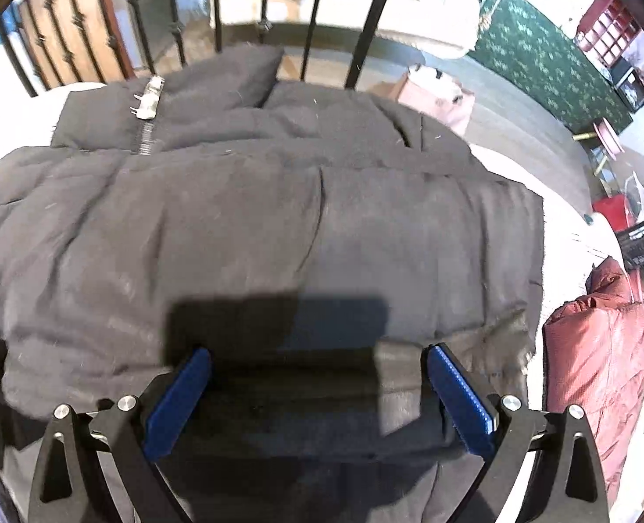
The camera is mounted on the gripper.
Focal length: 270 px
depth of point (500, 117) (cm) ... 114
depth of point (167, 435) (cm) ... 6
depth of point (171, 310) (cm) ... 10
depth of point (436, 212) (cm) ... 11
depth of point (236, 299) (cm) ... 10
depth of point (489, 324) (cm) ... 11
sensor-to-point (344, 424) distance (cm) ... 10
